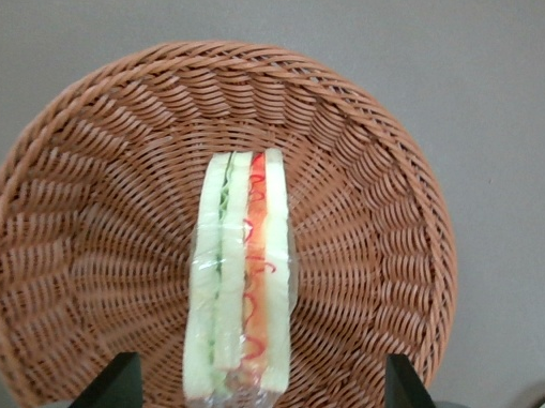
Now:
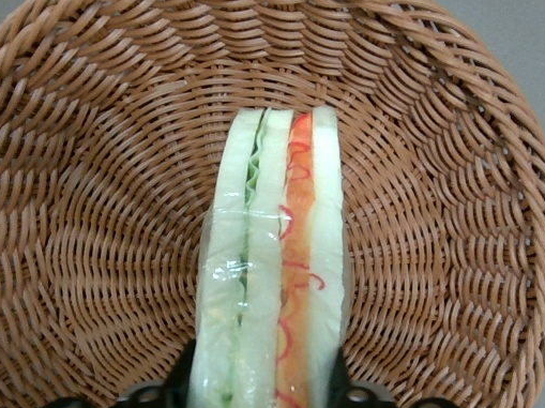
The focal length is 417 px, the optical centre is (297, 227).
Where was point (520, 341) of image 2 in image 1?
[430, 302]
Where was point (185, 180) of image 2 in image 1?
[176, 209]
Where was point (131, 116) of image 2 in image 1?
[132, 165]
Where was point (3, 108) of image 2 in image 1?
[42, 169]
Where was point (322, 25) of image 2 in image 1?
[266, 92]
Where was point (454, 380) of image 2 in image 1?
[392, 340]
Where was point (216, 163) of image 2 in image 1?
[198, 194]
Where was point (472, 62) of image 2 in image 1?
[369, 111]
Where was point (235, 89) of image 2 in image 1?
[208, 139]
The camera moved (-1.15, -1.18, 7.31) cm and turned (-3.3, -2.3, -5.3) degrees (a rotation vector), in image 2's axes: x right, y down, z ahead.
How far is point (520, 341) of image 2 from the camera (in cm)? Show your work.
In image 1: (430, 302)
Lens distortion: small
With the camera's turn undone = (430, 302) rotated by (3.3, 2.3, 5.3) degrees = (441, 291)
Parallax in x = 441 - 520 = -79 px
Pixels from centre = 441 - 297 = 144 px
Depth = (focal length · move right - pixels from centre · move ahead) / parallax = (417 · (-1.15) - 144 · 7.31) / (-79) = (-479.55 - 1052.64) / (-79) = -1532.19 / (-79) = 19.4 cm
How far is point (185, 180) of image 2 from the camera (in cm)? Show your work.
In image 1: (176, 209)
Lens distortion: small
With the camera's turn undone = (176, 209) rotated by (3.3, 2.3, 5.3) degrees = (197, 175)
Parallax in x = 197 - 185 = 12 px
Pixels from centre = 197 - 297 = -100 px
Depth = (focal length · move right - pixels from centre · move ahead) / parallax = (417 · (-1.15) - (-100) · 7.31) / 12 = (-479.55 - (-731)) / 12 = 251.45 / 12 = 21.0 cm
